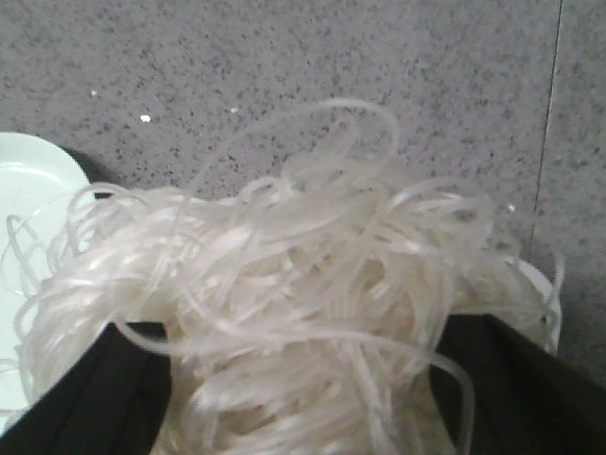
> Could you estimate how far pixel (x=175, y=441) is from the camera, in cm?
9.9 cm
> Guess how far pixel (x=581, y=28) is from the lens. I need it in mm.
250 mm
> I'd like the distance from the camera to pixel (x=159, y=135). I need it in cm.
27.3 cm
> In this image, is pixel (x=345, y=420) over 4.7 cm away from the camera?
yes
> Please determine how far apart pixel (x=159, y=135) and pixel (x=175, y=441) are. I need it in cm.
20.3 cm
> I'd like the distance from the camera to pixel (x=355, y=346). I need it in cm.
9.8 cm
